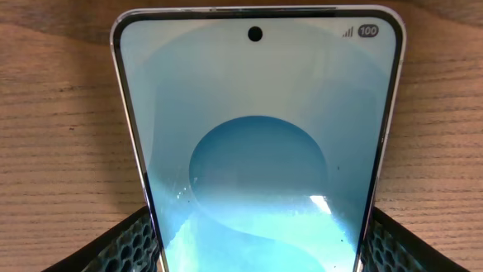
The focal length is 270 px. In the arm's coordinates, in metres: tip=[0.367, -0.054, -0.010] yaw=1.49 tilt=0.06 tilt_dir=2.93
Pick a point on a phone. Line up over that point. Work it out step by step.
Phone: at (258, 85)
Spot straight below the gripper: (253, 223)
Offset right in the image ≈ 0.001 m
Offset up in the image ≈ 0.051 m
Image right, in the arm's axes = (cos(yaw), sin(yaw)) = (cos(1.49), sin(1.49)) = (0.081, 0.997)
Image up, in the arm's axes = (-sin(yaw), cos(yaw)) = (-0.997, 0.081)
Move = offset right · image right + offset up · image up = 0.001 · (0.081, 0.997) + 0.051 · (-0.997, 0.081) = (-0.051, 0.005) m
Goal = tip + move = (0.367, -0.054) + (-0.051, 0.005) = (0.316, -0.049) m
Length of the move = √((-0.051)² + 0.005²) = 0.051 m
Lined up before moving (within 0.02 m)? 0.051 ≥ 0.02, so no
